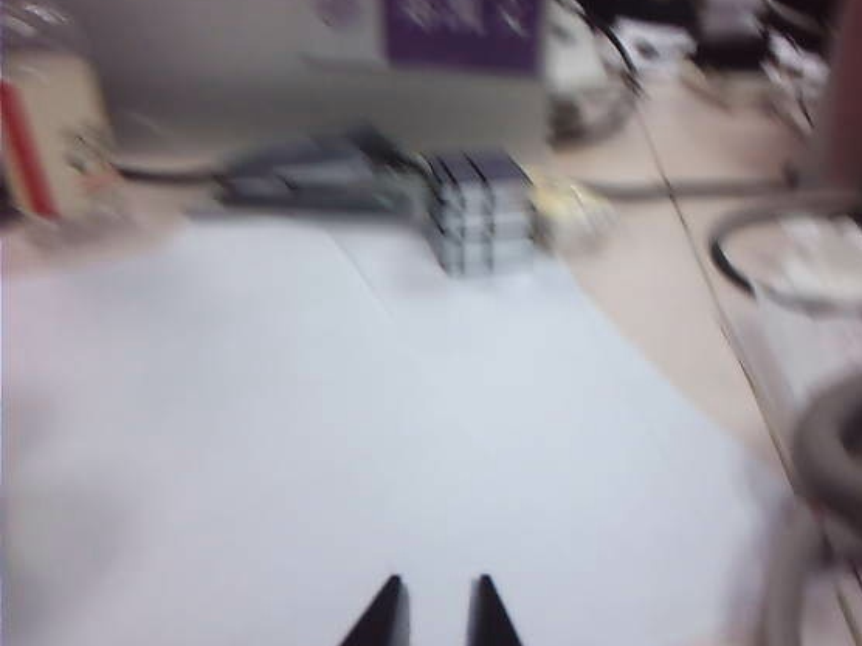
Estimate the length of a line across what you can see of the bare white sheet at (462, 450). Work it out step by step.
True size ≈ 32.3 cm
Edge pixels: (13, 450), (743, 450)
Size in pixels = 743 - 13 = 730 px
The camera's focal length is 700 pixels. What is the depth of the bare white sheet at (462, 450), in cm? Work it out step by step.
Distance from the camera = focal length × true size / size in pixels = 700 × 32.3 / 730 = 31.0 cm
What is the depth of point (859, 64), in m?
0.538
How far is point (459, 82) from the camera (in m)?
0.546
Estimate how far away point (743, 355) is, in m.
0.392
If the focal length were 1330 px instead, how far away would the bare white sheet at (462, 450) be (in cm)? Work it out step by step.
Distance from the camera = focal length × true size / size in pixels = 1330 × 32.3 / 730 = 58.8 cm
